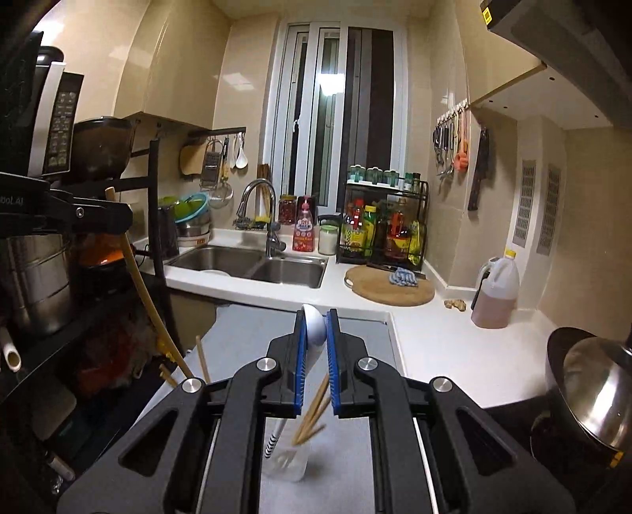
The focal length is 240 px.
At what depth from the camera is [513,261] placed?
0.545 meters

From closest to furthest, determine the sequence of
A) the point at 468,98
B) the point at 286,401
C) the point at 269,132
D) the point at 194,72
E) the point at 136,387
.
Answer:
the point at 286,401, the point at 468,98, the point at 136,387, the point at 194,72, the point at 269,132

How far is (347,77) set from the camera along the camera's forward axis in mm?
1060

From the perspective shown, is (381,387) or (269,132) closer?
(381,387)

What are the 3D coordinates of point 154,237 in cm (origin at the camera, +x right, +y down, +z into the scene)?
(-55.4, -7.2, 69.6)

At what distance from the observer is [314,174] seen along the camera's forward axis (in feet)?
4.162

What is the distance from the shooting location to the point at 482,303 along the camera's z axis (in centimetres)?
60.1

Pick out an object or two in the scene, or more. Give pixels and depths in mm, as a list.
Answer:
- white spoon [316, 336]: 110 mm
- cup [285, 459]: 238 mm

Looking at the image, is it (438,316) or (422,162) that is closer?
(438,316)

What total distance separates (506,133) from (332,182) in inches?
35.45

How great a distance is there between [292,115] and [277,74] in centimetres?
28.4

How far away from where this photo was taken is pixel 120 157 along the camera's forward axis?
1.618 feet

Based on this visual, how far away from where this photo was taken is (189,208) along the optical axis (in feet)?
3.443

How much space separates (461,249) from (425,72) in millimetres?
983

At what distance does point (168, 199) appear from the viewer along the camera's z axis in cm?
107.5

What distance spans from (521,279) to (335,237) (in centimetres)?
84.2

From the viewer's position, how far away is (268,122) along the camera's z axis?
1.174 meters

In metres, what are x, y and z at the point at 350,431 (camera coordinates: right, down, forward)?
(0.063, 0.312, 0.355)
